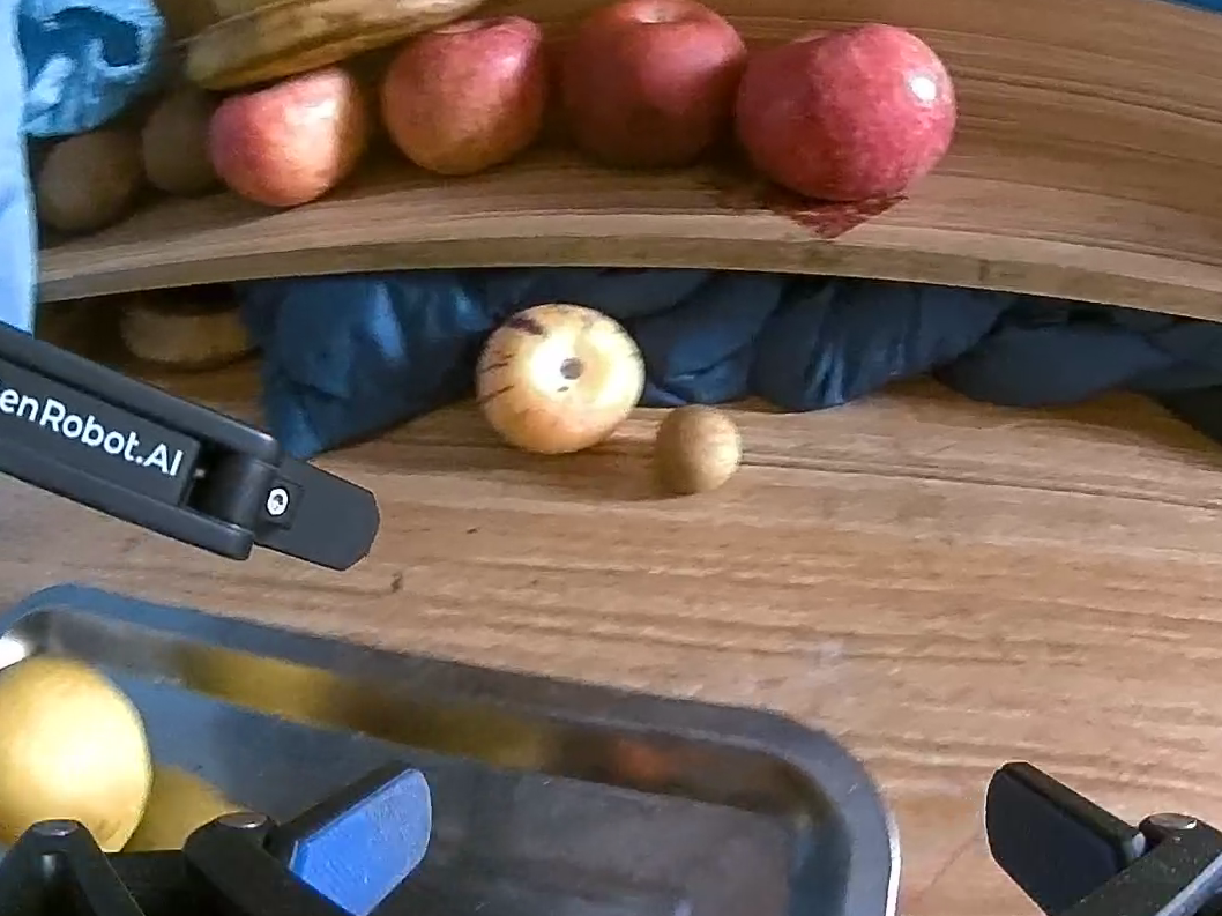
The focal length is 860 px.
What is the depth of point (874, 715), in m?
0.210
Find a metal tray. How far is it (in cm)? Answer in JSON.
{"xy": [624, 848], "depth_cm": 18.8}
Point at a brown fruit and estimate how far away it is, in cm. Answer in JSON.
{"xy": [91, 176], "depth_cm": 28.7}
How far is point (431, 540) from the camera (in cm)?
25.7
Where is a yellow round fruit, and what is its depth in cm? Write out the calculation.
Pixel: (559, 379)
Edge pixels: (476, 379), (643, 379)
Apparent size = 643 − 476 = 167 px
Real size ≈ 5.2 cm
Distance from the camera = focal length × real size / apparent size = 860 × 5.2 / 167 = 26.8 cm
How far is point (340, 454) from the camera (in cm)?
28.7
